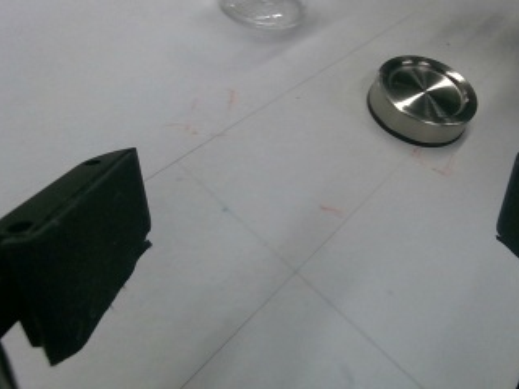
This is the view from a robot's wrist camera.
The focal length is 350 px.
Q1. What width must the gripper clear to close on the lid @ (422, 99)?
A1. Something like 6.6 centimeters.

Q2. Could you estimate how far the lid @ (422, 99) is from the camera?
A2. It's roughly 23.4 centimeters from the lens.

